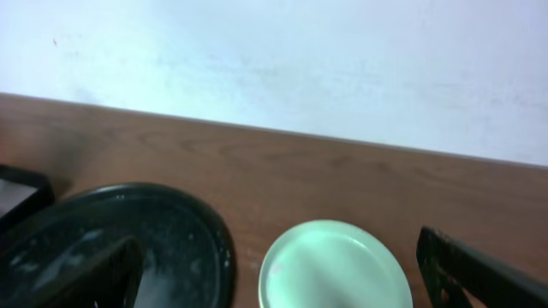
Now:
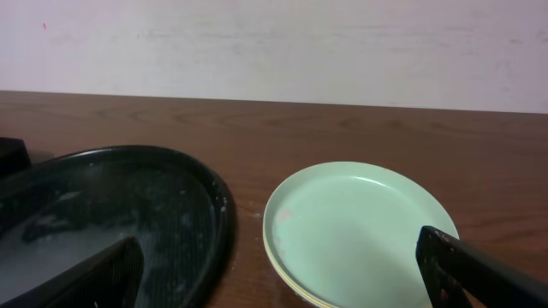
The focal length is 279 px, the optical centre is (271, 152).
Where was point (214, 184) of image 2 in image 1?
[219, 234]
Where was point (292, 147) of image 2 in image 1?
[287, 188]
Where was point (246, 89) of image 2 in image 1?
[247, 116]
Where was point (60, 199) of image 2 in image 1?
[85, 238]
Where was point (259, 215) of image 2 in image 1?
[256, 266]
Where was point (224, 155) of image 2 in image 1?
[227, 194]
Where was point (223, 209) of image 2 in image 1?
[226, 263]
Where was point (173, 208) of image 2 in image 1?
[183, 253]
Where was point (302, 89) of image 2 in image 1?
[300, 121]
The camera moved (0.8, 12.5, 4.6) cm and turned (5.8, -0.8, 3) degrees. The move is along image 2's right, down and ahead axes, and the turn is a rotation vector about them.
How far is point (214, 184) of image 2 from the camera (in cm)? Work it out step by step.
Same point in image 1: (219, 234)
Lens distortion: small
Corrected for the turn = (219, 234) rotated by (-5.8, 0.8, -3) degrees = (226, 268)
Shift in y = 268 − 184 = 84 px
Pixels from centre = 268 − 152 = 116 px
Depth = (focal length × move down − pixels from centre × move ahead) ÷ shift = (279 × 12.5 − 116 × 4.6) ÷ 84 = (3487.5 − 533.6) ÷ 84 = 2953.9 ÷ 84 = 35.2 cm
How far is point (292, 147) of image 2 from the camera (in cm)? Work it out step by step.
Same point in image 1: (287, 188)
Lens distortion: small
Corrected for the turn = (287, 188) rotated by (-5.8, 0.8, -3) degrees = (294, 216)
Shift in y = 216 − 147 = 69 px
Pixels from centre = 216 − 152 = 64 px
Depth = (focal length × move down − pixels from centre × move ahead) ÷ shift = (279 × 12.5 − 64 × 4.6) ÷ 69 = (3487.5 − 294.4) ÷ 69 = 3193.1 ÷ 69 = 46.3 cm
